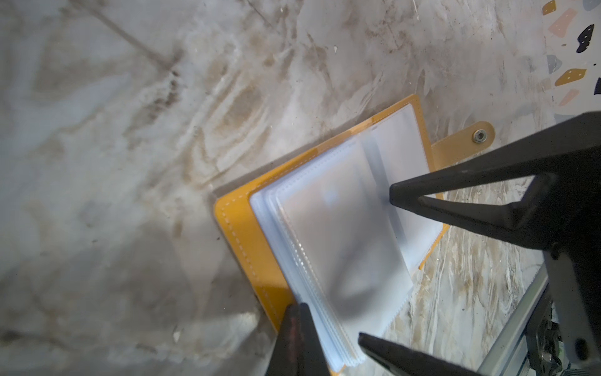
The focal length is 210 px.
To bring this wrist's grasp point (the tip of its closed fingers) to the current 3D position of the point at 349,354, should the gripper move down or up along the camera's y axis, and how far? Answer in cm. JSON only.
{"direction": "down", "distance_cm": 2.1}

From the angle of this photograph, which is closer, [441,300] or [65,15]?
[65,15]

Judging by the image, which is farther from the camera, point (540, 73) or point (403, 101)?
point (540, 73)

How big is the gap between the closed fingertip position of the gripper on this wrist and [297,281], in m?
0.016

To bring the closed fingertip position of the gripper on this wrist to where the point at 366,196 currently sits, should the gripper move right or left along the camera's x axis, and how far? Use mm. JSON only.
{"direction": "right", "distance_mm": 39}

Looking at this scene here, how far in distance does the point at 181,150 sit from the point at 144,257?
3.8 centimetres

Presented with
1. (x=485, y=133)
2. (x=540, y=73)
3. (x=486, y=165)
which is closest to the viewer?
(x=486, y=165)

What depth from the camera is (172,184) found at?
80mm

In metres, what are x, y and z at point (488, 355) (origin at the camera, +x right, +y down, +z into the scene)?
(0.193, 0.147, 0.212)

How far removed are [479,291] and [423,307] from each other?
0.100 metres

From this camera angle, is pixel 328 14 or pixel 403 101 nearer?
pixel 328 14

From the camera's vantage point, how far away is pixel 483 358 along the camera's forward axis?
0.206 meters

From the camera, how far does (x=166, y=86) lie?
0.264ft

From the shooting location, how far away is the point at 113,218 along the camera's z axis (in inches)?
2.78

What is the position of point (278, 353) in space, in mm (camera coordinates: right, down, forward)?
(-6, 46, 68)

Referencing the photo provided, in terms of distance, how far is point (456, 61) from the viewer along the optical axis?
208 mm

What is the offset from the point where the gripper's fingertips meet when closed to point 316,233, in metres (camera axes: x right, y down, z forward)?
(0.010, -0.036, 0.004)

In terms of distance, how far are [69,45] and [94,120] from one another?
0.073 ft

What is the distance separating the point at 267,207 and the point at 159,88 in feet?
0.191

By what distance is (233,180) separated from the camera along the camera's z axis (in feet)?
0.299

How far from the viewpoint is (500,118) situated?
0.262 m

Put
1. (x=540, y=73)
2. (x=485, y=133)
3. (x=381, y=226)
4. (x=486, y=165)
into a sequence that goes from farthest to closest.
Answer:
(x=540, y=73), (x=485, y=133), (x=381, y=226), (x=486, y=165)

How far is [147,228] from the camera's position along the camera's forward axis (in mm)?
75

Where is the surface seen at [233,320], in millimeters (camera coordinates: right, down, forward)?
(-26, 48, 88)

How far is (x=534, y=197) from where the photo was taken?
0.096 m

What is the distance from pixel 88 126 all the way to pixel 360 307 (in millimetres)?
131
